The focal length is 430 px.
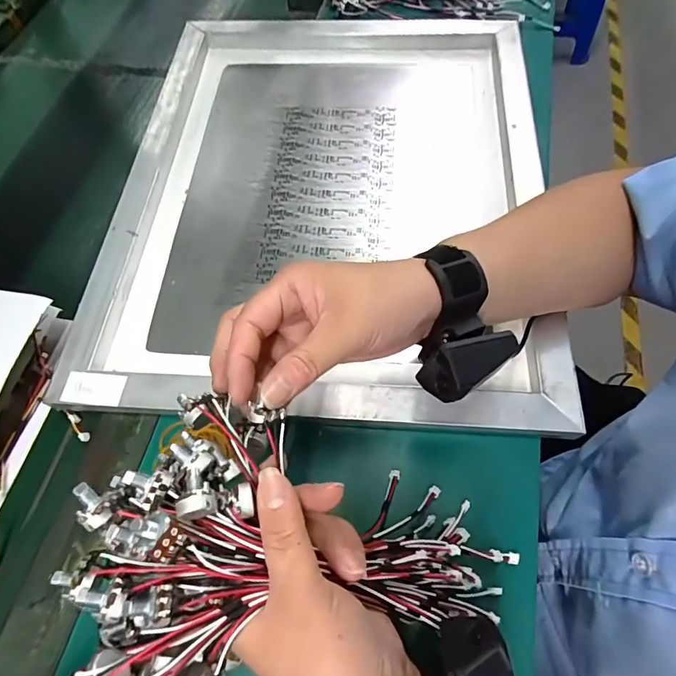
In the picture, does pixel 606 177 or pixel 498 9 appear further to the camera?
pixel 498 9

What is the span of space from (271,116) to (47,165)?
1.082 ft

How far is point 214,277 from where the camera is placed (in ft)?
1.352

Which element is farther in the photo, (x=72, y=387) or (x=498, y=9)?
(x=498, y=9)

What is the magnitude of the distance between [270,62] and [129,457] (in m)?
0.495

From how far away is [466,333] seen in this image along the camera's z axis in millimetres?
260

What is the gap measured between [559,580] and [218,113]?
0.572 m

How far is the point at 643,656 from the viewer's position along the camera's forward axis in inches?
7.83

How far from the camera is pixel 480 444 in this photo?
33.8 cm

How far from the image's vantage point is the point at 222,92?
529 millimetres

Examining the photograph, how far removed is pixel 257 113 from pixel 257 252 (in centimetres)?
20.3

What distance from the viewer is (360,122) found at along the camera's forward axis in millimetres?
499

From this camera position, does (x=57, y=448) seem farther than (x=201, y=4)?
No

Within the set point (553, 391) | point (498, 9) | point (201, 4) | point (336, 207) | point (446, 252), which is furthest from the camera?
point (201, 4)

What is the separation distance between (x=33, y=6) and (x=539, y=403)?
882mm

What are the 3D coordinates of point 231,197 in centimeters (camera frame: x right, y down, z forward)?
(-11.2, -14.8, 46.6)

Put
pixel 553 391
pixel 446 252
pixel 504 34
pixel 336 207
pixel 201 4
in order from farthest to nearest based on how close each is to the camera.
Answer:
pixel 201 4 → pixel 504 34 → pixel 336 207 → pixel 553 391 → pixel 446 252

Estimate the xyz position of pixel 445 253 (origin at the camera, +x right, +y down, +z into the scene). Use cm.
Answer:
(6.5, -5.0, 25.9)

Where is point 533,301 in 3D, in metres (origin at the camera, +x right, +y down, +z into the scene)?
(0.141, -0.025, 0.305)

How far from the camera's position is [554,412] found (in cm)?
31.6

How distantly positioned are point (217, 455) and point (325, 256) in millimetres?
253

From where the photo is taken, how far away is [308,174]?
1.532ft

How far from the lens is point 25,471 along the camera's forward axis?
34.7cm
